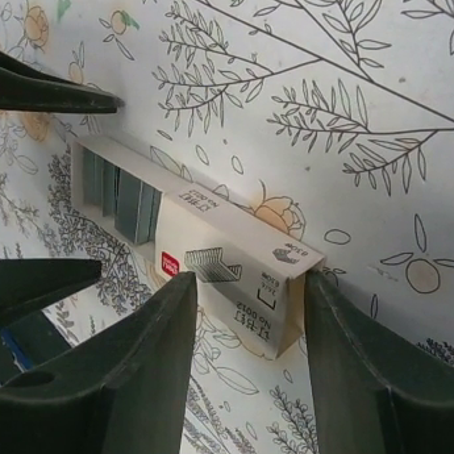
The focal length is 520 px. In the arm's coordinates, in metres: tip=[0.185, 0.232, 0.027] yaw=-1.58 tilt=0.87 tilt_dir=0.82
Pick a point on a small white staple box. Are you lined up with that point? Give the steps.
Small white staple box: pixel (249, 266)
Where the gripper would land if lowered straight down: (249, 282)
Gap right in the image ≈ 0.000 m
Gap up in the image ≈ 0.006 m
Image right, in the arm's axes = (cos(yaw), sin(yaw)) = (cos(-1.58), sin(-1.58)) = (-0.009, -1.000)
Image up, in the arm's axes = (-sin(yaw), cos(yaw)) = (1.000, -0.009)
Move = gap right * image right + gap up * image up = 0.000 * (-0.009, -1.000) + 0.006 * (1.000, -0.009) = (0.006, 0.000) m
New position = tip + move = (0.185, 0.232) + (0.006, 0.000) = (0.191, 0.232) m
Distance to move = sqrt(0.006^2 + 0.000^2) = 0.006 m
Lined up (within 0.02 m)? 0.006 < 0.02, so yes
